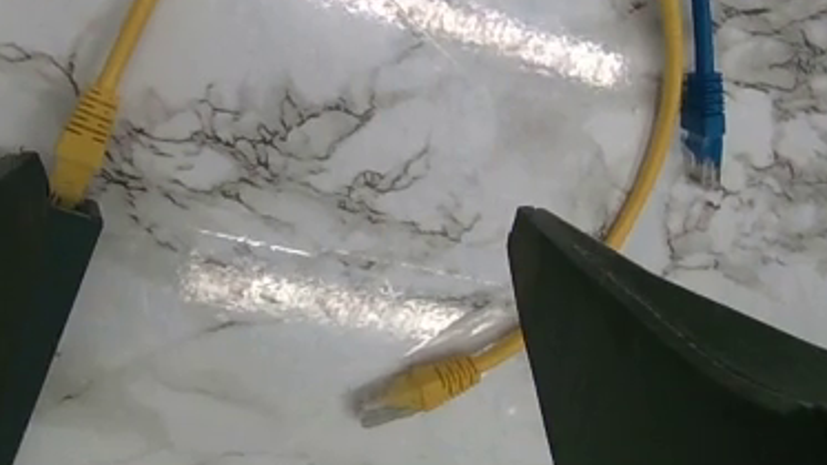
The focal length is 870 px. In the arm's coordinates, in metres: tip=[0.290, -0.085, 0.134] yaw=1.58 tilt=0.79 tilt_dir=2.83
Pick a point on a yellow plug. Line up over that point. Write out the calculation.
Yellow plug: at (83, 142)
Spot straight below the gripper: (161, 132)
Gap right in the image ~ -0.024 m
Gap up in the image ~ 0.001 m
Image right, in the arm's axes = (cos(yaw), sin(yaw)) = (cos(1.58), sin(1.58)) = (-0.009, 1.000)
Image up, in the arm's axes = (-sin(yaw), cos(yaw)) = (-1.000, -0.009)
Move = gap right * image right + gap up * image up = -0.024 * (-0.009, 1.000) + 0.001 * (-1.000, -0.009) = (-0.001, -0.024) m
Goal = tip + move = (0.290, -0.085) + (-0.001, -0.024) = (0.289, -0.109) m
Length of the move = sqrt((-0.001)**2 + (-0.024)**2) = 0.024 m
Lined up to begin with (within 0.02 m)? 0.024 >= 0.02, so no
